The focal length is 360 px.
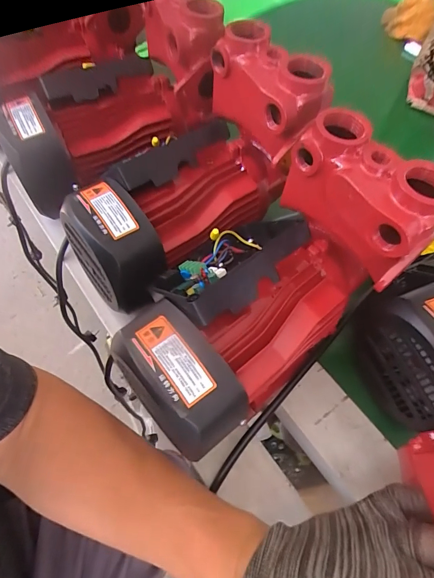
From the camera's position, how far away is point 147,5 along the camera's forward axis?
399 millimetres

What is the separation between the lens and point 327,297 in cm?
29.6

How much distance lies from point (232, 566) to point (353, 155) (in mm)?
292

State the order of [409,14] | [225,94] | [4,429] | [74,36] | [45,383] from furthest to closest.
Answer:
[409,14]
[74,36]
[225,94]
[45,383]
[4,429]

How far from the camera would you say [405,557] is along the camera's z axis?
0.203 m

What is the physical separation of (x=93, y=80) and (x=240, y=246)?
25.6cm

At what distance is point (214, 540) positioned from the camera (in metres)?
0.252

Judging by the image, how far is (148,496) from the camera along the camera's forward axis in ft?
0.891

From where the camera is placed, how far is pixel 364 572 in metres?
0.196

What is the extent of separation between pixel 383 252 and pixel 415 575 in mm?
189

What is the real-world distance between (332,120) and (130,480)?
311 millimetres

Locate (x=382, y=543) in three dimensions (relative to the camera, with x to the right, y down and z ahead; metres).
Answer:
(0.097, 0.149, 0.210)

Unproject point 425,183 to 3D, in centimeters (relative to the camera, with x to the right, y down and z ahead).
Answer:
(14.2, -7.2, 24.3)

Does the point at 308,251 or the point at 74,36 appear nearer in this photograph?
the point at 308,251

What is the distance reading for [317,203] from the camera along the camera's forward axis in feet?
0.971

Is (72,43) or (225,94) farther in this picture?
(72,43)

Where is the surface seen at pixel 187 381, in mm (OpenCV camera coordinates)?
(-20, 63, 243)

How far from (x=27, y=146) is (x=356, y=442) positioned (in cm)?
43.0

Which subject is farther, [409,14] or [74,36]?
[409,14]

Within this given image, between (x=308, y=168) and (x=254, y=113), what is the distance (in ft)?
0.536

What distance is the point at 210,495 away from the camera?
0.289 meters

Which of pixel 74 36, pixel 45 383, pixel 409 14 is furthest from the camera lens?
pixel 409 14

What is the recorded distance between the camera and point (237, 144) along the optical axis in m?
0.355
